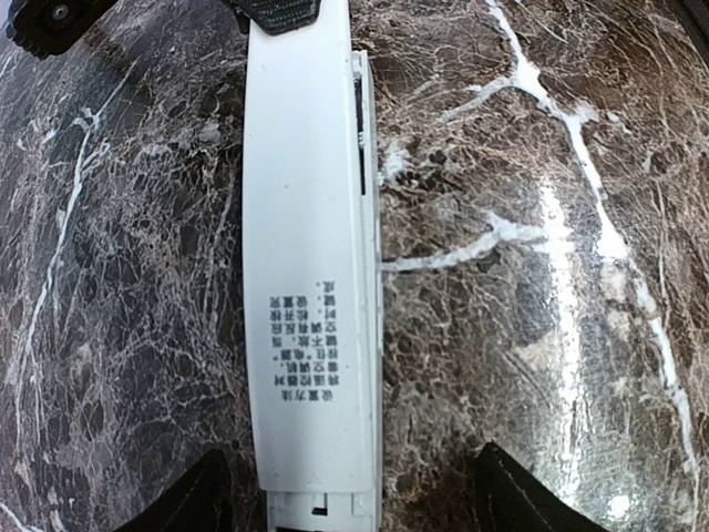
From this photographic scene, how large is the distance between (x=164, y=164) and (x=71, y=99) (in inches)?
4.90

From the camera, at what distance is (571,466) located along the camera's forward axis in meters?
0.092

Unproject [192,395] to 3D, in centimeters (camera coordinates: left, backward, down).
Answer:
(5.4, -12.1, 4.5)

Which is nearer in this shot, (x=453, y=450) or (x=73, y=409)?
(x=453, y=450)

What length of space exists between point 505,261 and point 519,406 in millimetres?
45

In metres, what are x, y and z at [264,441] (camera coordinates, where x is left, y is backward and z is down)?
(0.020, -0.085, 0.043)

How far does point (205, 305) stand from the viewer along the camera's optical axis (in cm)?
12.8

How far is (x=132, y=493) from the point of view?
11.6 centimetres

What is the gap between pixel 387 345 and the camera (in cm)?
11.3

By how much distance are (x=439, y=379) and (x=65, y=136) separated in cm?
23.5

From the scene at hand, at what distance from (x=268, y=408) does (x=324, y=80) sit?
8.1 centimetres

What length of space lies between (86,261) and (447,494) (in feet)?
0.564

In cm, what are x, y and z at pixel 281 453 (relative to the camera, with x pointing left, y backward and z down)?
(1.5, -8.4, 4.5)

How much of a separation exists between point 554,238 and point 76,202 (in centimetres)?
21.0

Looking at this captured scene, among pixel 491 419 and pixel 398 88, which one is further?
pixel 398 88

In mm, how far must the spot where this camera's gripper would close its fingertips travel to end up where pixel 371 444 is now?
15

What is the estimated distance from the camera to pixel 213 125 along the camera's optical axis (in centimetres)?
14.9

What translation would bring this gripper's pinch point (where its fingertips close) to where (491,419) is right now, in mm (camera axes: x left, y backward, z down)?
(-41, -9, -9)

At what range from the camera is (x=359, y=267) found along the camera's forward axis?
0.085 metres

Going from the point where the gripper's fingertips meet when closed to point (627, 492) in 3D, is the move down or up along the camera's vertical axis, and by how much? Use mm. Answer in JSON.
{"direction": "down", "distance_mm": 19}

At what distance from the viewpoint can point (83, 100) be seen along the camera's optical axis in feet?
0.596

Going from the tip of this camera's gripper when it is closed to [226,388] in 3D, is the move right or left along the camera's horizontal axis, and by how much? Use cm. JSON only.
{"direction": "left", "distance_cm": 4.2}

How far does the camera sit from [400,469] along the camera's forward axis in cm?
10.3

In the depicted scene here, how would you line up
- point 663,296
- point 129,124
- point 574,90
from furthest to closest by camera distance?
point 129,124
point 574,90
point 663,296

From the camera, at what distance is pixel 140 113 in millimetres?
163

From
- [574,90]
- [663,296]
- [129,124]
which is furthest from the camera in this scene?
[129,124]

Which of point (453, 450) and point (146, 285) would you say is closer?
point (453, 450)
